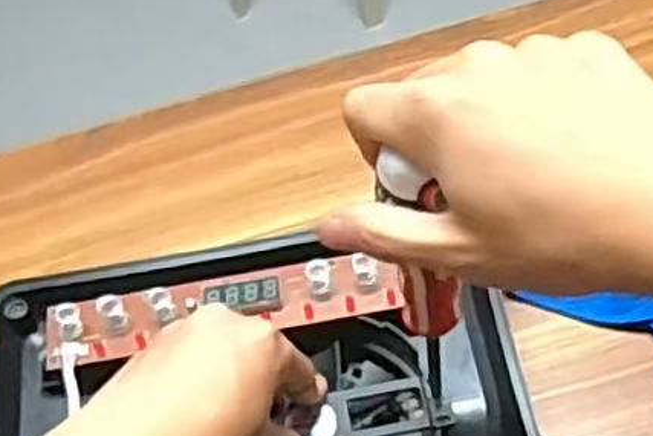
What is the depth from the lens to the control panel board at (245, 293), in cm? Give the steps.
Opposite edges: (43, 340), (401, 277)
Actual size parallel to the image plane: about 19.1 cm
Size in the image = sqrt((401 - 43)^2 + (340 - 277)^2) = 364 px
Focal length: about 1010 px
Depth = focal length * actual size / size in the image = 1010 * 19.1 / 364 = 53.0 cm
